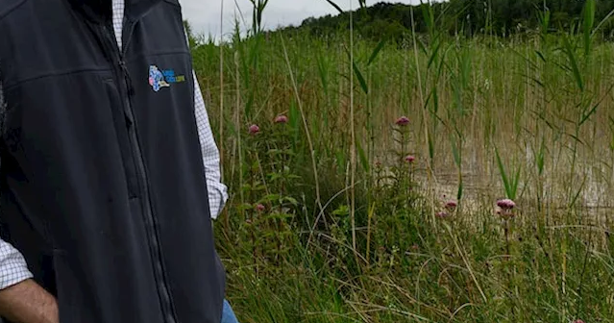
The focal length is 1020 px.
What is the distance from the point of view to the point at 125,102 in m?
2.20

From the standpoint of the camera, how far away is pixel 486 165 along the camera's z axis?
5.97 meters

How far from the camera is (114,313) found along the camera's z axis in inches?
82.2

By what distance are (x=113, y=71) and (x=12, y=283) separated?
0.51 m

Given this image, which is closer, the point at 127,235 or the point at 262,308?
the point at 127,235

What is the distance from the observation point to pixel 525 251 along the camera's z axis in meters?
4.03

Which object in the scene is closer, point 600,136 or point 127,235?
point 127,235

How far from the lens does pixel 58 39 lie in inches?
84.8

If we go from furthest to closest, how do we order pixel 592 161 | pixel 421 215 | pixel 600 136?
pixel 600 136 > pixel 592 161 > pixel 421 215

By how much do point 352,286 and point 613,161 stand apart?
73.9 inches

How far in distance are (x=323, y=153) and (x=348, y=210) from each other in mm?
834

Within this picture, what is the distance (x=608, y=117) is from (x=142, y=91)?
5.11 metres

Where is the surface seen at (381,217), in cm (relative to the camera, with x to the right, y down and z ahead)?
(32, 24, 438)

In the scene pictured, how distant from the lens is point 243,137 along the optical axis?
5.04 m

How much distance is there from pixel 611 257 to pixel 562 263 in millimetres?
280

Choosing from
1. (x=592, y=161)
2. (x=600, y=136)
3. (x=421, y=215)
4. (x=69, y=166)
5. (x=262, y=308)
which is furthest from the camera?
(x=600, y=136)

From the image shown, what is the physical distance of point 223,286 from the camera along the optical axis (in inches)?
95.7

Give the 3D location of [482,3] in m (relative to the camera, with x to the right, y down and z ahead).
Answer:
(0.96, -0.86, 5.63)

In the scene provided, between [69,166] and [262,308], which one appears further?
[262,308]

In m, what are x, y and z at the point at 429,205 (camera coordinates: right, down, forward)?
(0.56, 0.20, 4.68)

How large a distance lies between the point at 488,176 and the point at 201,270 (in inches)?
138

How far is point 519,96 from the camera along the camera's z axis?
21.6 ft

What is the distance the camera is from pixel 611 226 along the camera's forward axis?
4.70 meters
